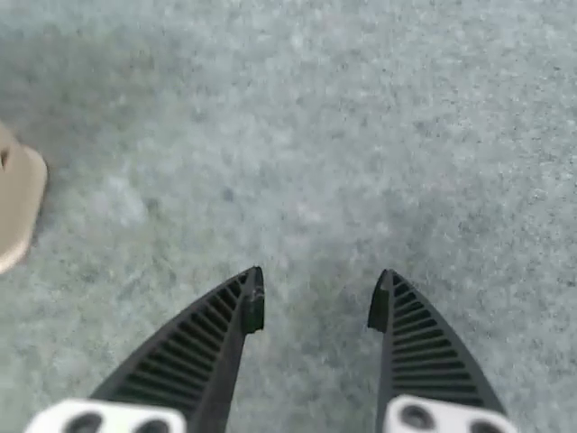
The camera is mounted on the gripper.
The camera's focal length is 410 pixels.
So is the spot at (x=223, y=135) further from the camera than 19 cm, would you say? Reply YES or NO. YES
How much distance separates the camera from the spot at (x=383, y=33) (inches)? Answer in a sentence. Looking through the camera, the spot at (x=383, y=33) is about 11.2 in away.
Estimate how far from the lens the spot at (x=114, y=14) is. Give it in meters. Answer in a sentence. The spot at (x=114, y=14) has a depth from the camera of 0.292 m.
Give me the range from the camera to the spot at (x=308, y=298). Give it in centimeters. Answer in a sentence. Seen from the camera, the spot at (x=308, y=298) lies at a depth of 20.5 cm.
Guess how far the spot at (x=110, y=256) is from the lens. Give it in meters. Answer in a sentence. The camera is separated from the spot at (x=110, y=256) by 0.214 m.
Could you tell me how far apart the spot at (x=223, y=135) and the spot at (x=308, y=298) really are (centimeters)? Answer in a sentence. A string stretched from the spot at (x=223, y=135) to the spot at (x=308, y=298) would measure 11.1 cm.
